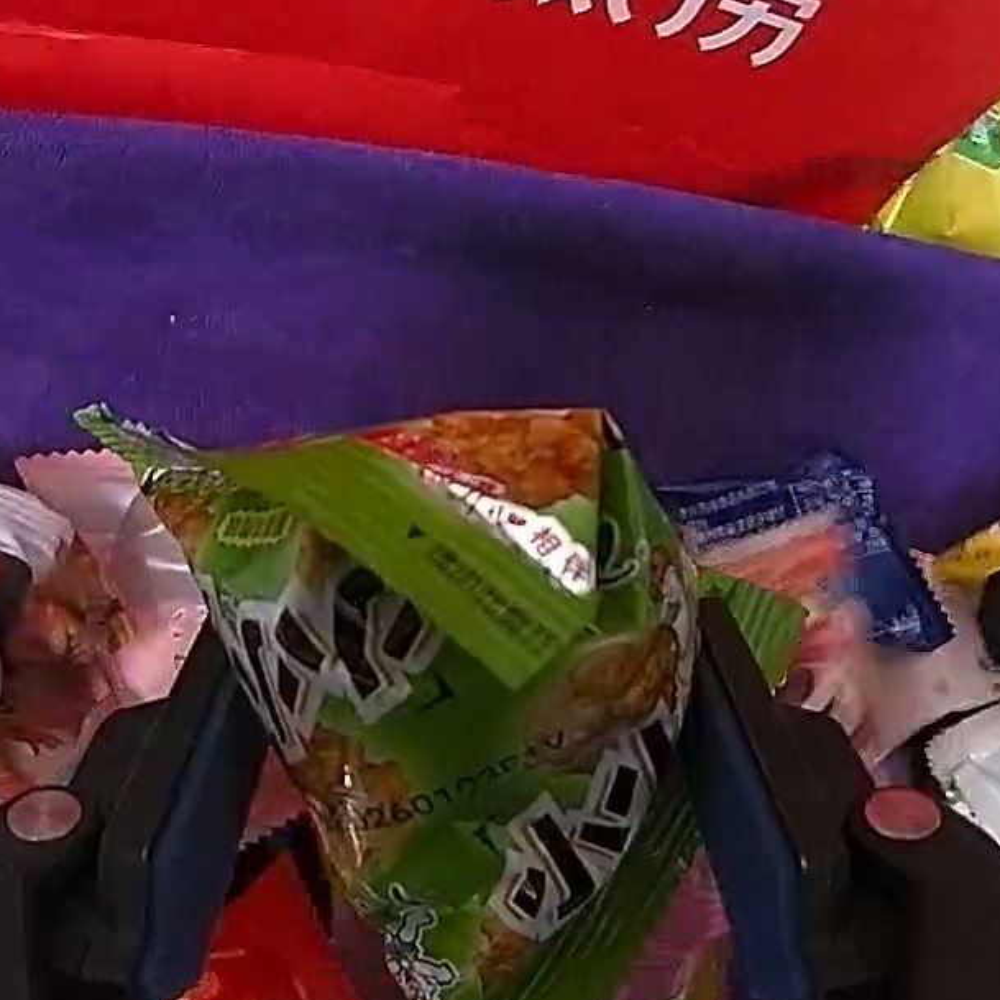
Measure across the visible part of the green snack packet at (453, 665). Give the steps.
Physical span: about 4.5 cm
Edge pixels: (285, 759), (679, 540)
Span in pixels = sqrt((679 - 285)^2 + (759 - 540)^2) = 451 px
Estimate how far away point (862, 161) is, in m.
0.222
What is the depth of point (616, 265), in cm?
22.8
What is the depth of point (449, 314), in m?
0.223
